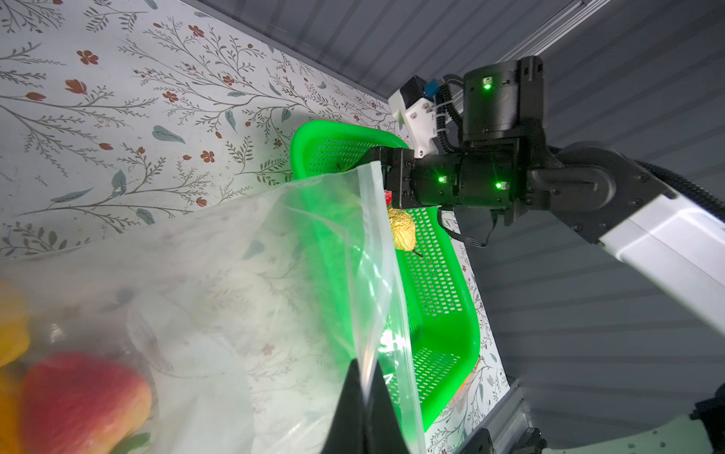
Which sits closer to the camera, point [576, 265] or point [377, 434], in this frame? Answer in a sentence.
Pretty sure it's point [377, 434].
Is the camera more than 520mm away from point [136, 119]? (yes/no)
No
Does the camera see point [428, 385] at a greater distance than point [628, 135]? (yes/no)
No
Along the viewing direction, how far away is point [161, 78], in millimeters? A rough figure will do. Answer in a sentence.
It's about 318mm away.
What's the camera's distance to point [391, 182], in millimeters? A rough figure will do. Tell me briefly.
Depth: 298mm.
